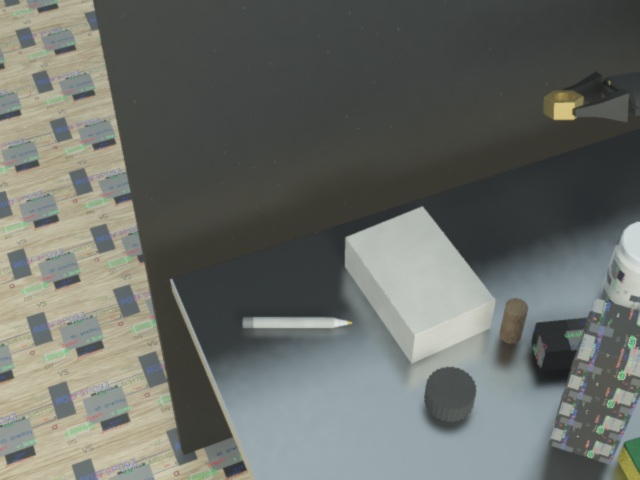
What's the z-distance of the box at (601, 384) from the camera?
[A] 2 ft
[B] 4 ft
[C] 7 ft
[D] 1 ft
Answer: B
Is the cap at (450, 394) nearer than 10 ft to the camera or not?
[A] Yes
[B] No
Answer: A
Which sits in front relative to the camera, the nut at (561, 104) or the surface at (62, 113)?
[A] the surface at (62, 113)
[B] the nut at (561, 104)
Answer: B
Out of the marker at (293, 322) and the surface at (26, 203), which is closer in?
[A] the surface at (26, 203)
[B] the marker at (293, 322)
Answer: B
The surface at (399, 246) is how far from the camera?
[A] 1 ft
[B] 5 ft
[C] 8 ft
[D] 3 ft
Answer: B
